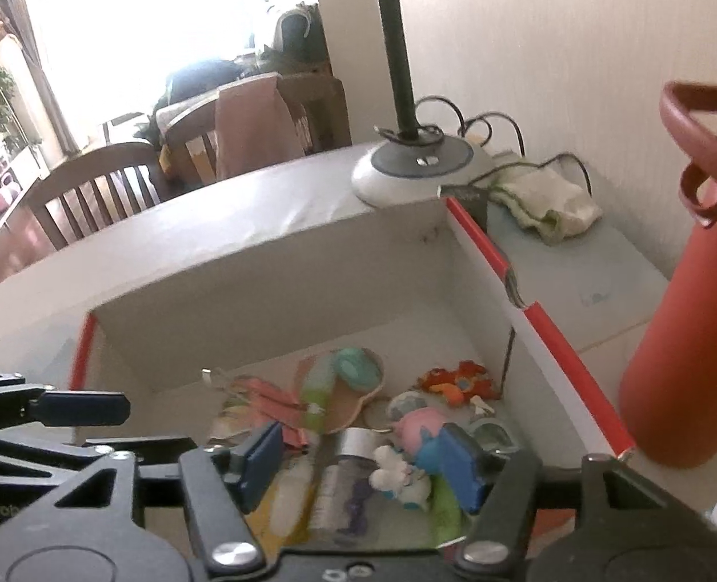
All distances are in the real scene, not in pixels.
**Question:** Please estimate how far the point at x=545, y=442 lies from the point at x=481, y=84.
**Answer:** 66.2 centimeters.

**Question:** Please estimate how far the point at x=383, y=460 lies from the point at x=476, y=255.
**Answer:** 13.5 centimeters.

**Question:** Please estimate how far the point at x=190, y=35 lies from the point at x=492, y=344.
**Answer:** 478.9 centimeters.

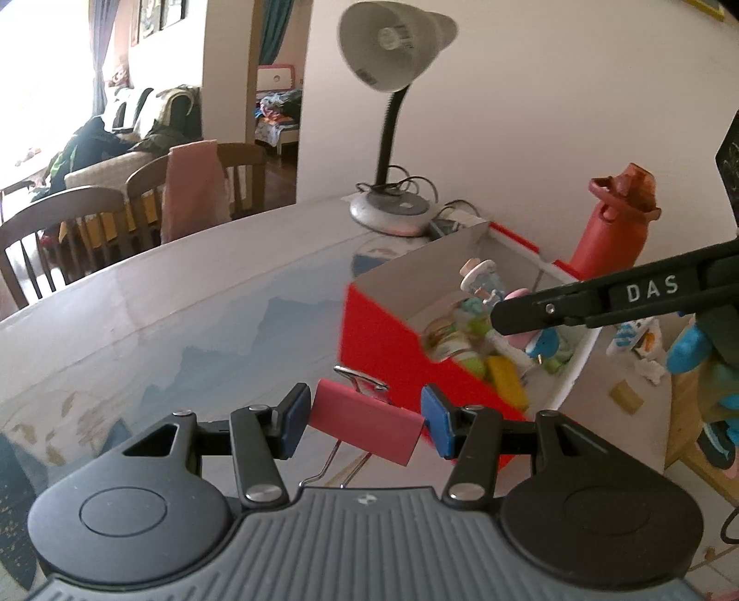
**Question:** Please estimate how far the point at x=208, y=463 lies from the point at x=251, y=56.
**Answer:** 213.4 centimeters.

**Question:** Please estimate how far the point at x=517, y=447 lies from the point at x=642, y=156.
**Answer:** 66.7 centimeters.

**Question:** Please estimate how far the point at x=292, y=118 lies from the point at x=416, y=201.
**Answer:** 300.6 centimeters.

